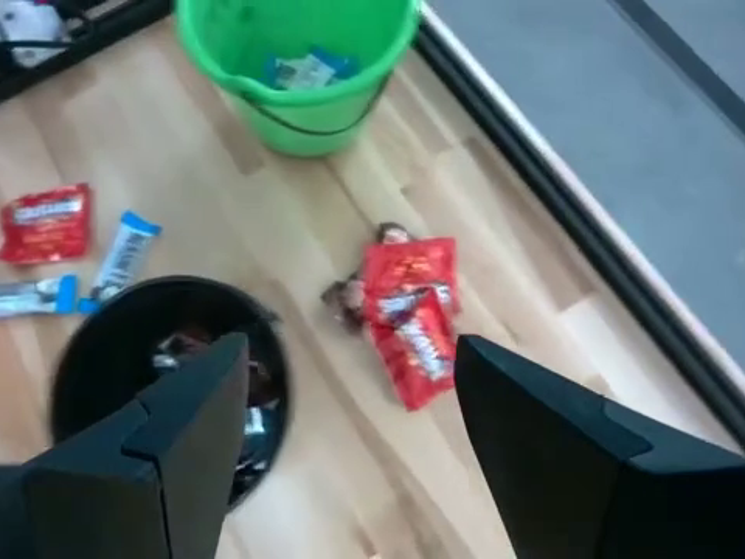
- camera-to-red packet at column 45, row 218 distance: 18 inches
- the red packet at column 45, row 218 width estimate: 3 inches
